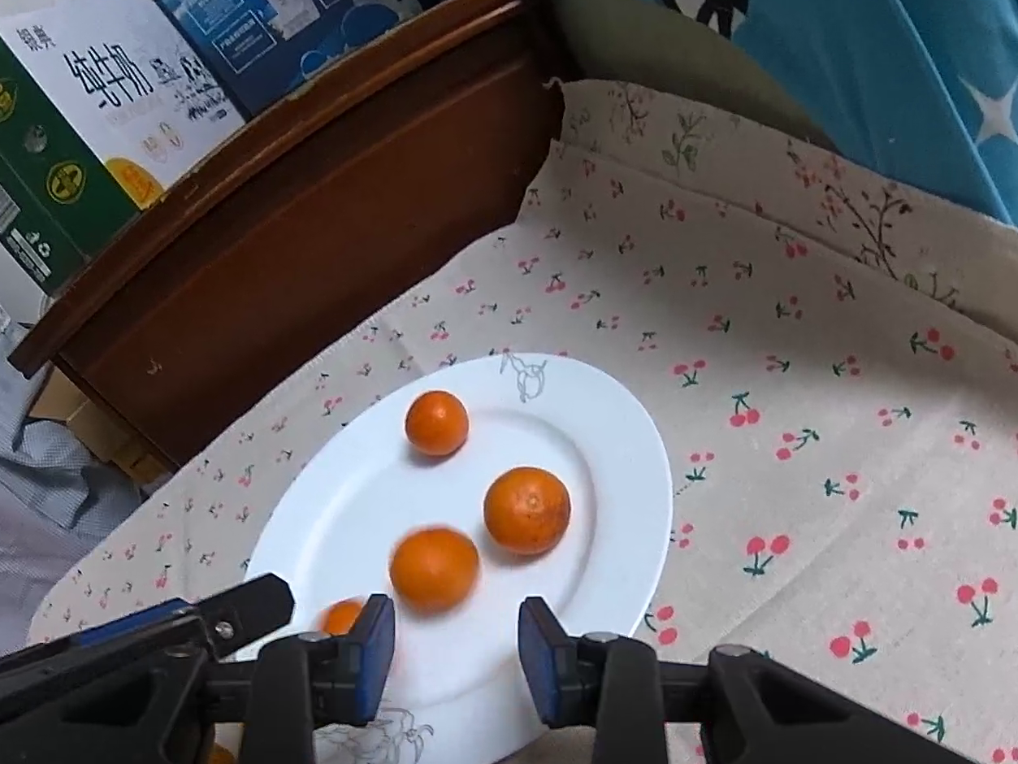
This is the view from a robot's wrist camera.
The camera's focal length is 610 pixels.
Sliding the orange at (529, 505) over to the wooden headboard at (411, 150) would move it in the image in this vertical direction: up.
To place the cherry-print cloth at (894, 484) at the wooden headboard at (411, 150), the robot would have to move it horizontally to the left in the image.
Taking the white plate at (457, 711) as reference, the cherry-print cloth at (894, 484) appears on the right side in the photo.
